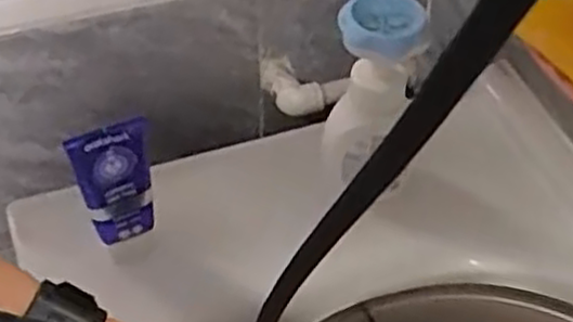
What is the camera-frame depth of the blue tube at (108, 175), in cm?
61.0
